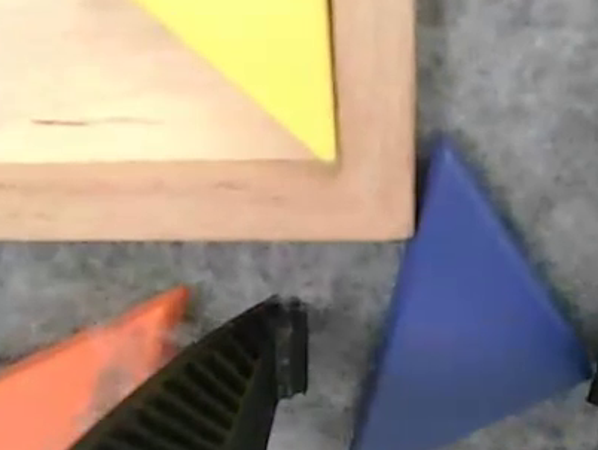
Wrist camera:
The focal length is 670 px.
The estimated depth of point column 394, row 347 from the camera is 11 cm.
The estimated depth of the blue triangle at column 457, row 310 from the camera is 11 cm.
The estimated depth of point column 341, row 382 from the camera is 12 cm.
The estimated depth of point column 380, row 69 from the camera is 9 cm.
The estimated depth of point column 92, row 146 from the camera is 11 cm.
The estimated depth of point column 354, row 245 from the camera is 11 cm.
